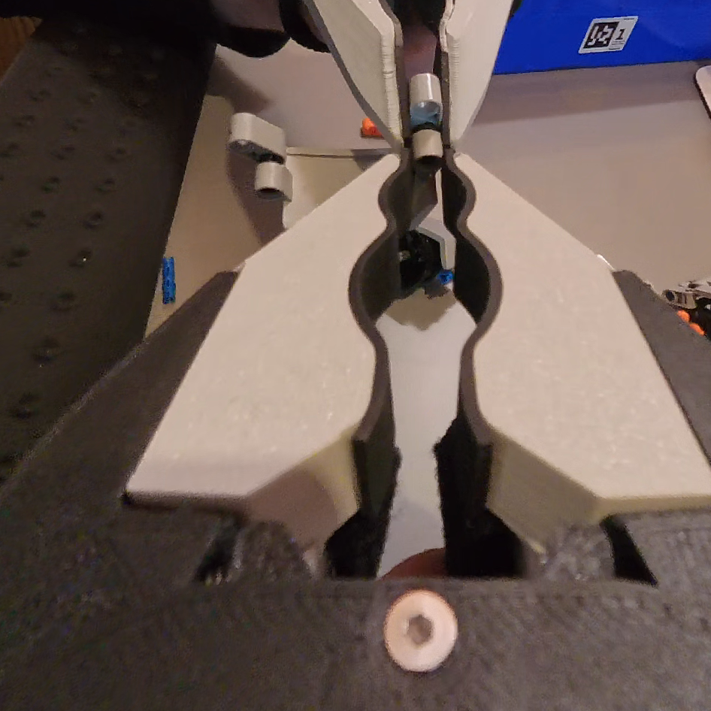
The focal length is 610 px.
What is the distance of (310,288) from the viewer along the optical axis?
9.2 centimetres

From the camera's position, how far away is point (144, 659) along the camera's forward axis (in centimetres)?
5.7

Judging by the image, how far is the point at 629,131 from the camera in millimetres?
374

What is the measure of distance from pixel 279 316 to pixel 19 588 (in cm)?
3.9

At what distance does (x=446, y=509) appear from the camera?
0.246 meters

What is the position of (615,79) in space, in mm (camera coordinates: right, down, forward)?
(201, -213, 406)

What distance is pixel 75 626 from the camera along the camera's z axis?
0.208ft

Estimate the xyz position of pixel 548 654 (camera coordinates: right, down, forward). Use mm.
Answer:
(16, 22, 54)

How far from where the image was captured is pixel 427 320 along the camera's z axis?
0.288 m

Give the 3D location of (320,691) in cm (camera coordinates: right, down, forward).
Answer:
(-0.2, 2.4, 5.4)

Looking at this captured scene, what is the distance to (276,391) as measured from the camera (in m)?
0.079

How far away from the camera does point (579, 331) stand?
0.082m

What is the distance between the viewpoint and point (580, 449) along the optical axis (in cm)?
7.0
